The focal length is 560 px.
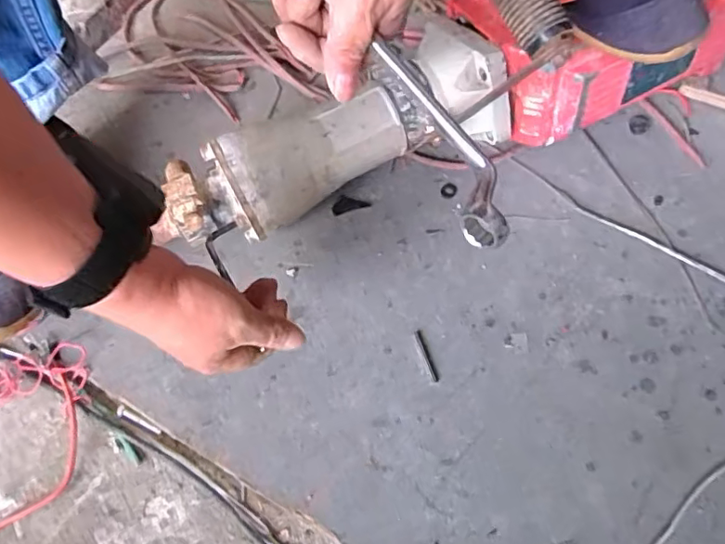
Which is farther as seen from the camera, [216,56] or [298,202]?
[216,56]

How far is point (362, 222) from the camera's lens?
1.788 feet

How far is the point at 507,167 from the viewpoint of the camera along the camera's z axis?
1.857ft

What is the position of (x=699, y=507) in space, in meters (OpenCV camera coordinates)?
(0.238, 0.166, 0.397)

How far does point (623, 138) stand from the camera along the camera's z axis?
56.5 cm

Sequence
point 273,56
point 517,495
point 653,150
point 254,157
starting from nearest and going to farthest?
point 517,495 → point 254,157 → point 653,150 → point 273,56

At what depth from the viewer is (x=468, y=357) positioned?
1.539 ft

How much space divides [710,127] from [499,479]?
41.5 centimetres

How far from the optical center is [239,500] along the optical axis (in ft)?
1.466

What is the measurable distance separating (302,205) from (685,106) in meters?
0.410

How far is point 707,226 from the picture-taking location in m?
0.509

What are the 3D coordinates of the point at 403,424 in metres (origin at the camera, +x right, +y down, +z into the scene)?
(0.032, 0.121, 0.446)

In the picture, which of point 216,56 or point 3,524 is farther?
point 216,56

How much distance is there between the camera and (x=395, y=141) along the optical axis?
0.506 meters

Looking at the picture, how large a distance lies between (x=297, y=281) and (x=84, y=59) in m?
0.261

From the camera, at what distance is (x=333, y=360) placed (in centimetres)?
47.6

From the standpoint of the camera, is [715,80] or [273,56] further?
[273,56]

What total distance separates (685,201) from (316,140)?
344mm

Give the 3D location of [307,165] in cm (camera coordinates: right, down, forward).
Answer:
(-4.7, -9.1, 47.9)

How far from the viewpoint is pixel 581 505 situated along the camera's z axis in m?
0.408

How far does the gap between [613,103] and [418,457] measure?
36.4 centimetres

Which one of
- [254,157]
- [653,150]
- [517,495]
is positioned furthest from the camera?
[653,150]

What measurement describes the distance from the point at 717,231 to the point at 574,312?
0.526 feet
